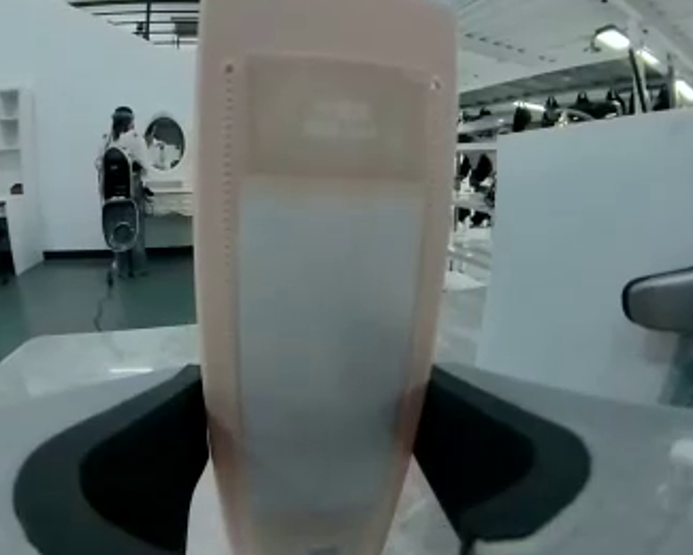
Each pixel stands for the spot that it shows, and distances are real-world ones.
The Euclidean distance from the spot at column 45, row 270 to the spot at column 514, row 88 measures 4.5 m.
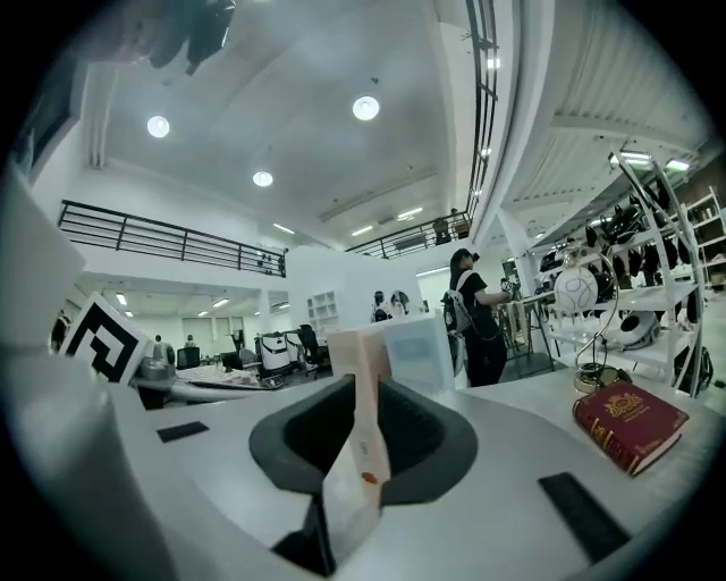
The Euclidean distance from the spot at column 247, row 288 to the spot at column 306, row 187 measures 4.1 m.
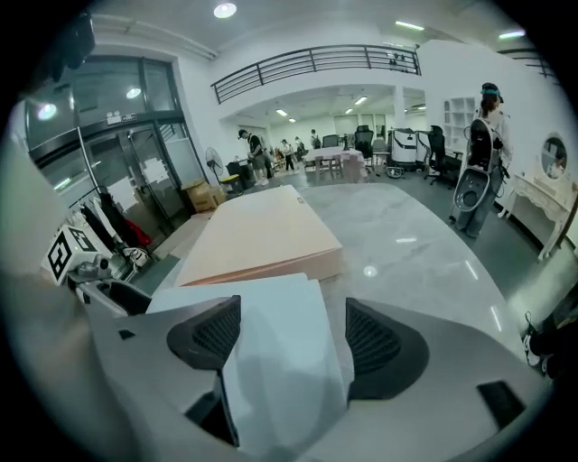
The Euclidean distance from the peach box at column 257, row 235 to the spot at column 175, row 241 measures 2.8 m.
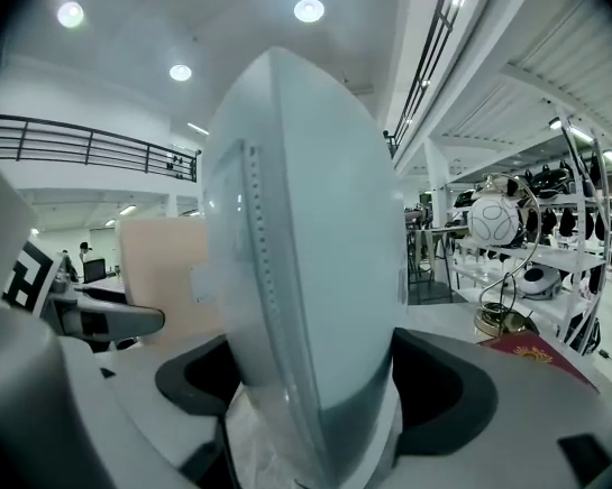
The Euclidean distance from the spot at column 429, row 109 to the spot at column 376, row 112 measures 5.4 m.
